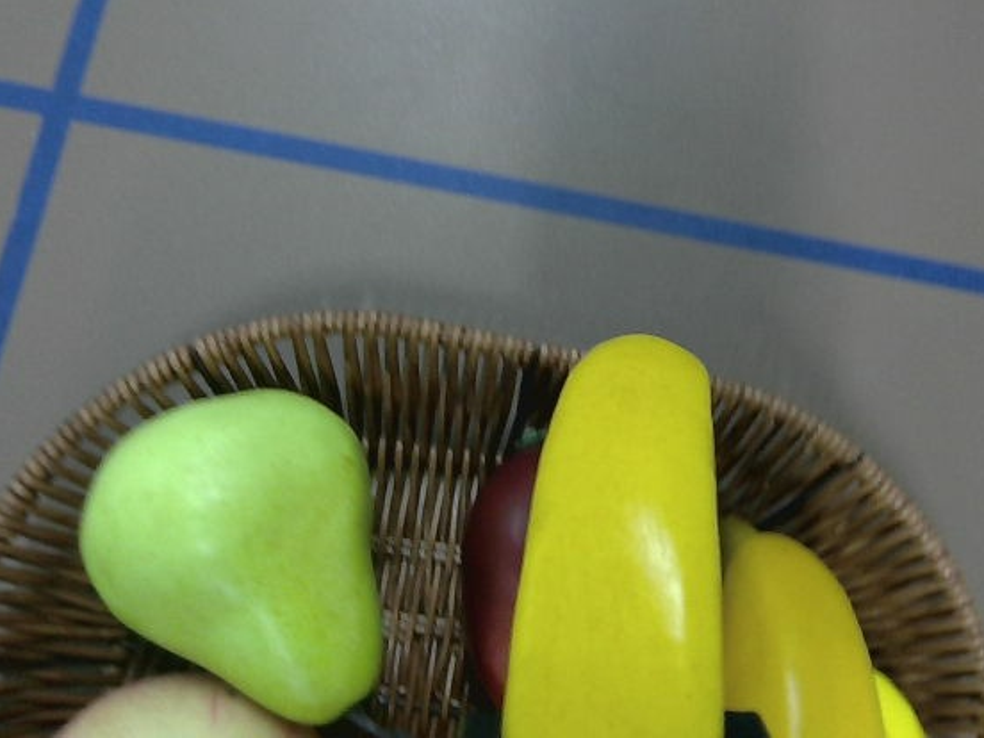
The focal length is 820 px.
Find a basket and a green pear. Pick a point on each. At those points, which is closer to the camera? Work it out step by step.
Basket: at (412, 357), depth ≈ 25.5 cm
Green pear: at (234, 542), depth ≈ 20.6 cm
Depths: 20.6 < 25.5
Closer to the camera: green pear
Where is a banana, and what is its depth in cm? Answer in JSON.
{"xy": [617, 562], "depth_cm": 15.1}
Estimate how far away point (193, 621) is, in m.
0.205
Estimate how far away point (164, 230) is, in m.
0.289
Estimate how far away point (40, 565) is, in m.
0.238
